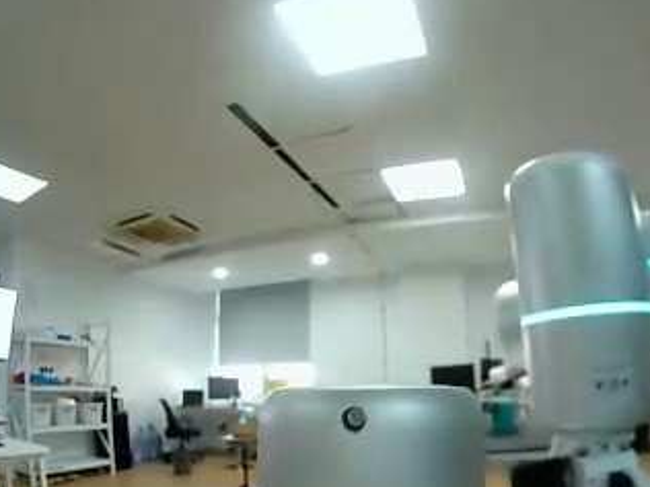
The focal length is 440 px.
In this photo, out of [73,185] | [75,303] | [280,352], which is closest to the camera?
[73,185]

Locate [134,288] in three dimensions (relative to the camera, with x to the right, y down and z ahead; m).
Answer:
(-2.472, 0.487, 5.266)

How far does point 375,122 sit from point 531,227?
2635 mm

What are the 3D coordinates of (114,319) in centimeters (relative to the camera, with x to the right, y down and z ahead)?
(-262.6, 81.7, 490.0)

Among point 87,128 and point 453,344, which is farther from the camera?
point 453,344

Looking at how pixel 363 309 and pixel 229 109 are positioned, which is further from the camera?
pixel 363 309

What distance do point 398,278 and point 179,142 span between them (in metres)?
3.174

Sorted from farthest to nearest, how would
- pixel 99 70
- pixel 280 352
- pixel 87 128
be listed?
1. pixel 280 352
2. pixel 87 128
3. pixel 99 70

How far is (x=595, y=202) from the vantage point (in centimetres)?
24.2

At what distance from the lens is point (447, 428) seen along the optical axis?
7.4 centimetres

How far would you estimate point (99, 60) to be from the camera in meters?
2.019

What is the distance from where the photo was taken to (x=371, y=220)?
4.315 m

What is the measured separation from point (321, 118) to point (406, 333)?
3.029 meters

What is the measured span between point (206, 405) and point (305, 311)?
5.932ft

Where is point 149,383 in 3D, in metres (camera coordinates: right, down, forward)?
(-2.303, 1.679, 5.076)

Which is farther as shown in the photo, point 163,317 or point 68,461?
point 163,317

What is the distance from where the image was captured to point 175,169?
323.8cm

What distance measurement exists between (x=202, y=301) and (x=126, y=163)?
3412 millimetres

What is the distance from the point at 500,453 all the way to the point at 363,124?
213.8 cm

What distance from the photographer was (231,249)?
4.803m

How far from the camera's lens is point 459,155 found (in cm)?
312.5

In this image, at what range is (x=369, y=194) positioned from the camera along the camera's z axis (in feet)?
12.453

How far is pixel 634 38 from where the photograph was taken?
1704mm
